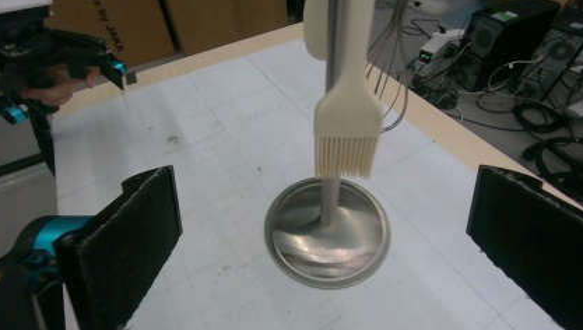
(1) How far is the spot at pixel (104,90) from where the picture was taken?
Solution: 23.5 in
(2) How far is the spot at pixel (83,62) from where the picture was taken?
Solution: 14.3 in
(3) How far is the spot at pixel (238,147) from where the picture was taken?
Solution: 18.0 in
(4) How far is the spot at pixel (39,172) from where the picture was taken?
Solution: 50.3 in
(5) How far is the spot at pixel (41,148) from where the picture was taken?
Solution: 19.7 in
